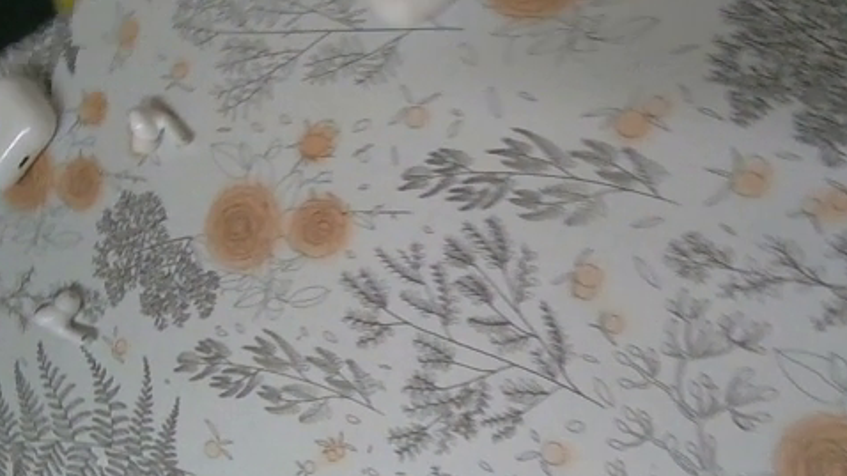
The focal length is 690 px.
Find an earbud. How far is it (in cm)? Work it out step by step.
Pixel: (54, 315)
Edges: (53, 298), (71, 342)
Apparent size = sqrt((71 - 53)^2 + (342 - 298)^2) = 48 px
Real size ≈ 2.4 cm
Depth = focal length * real size / apparent size = 690 * 2.4 / 48 = 34.5 cm
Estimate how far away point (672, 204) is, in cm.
25.6
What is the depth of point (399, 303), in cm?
29.2
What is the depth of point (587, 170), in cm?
26.8
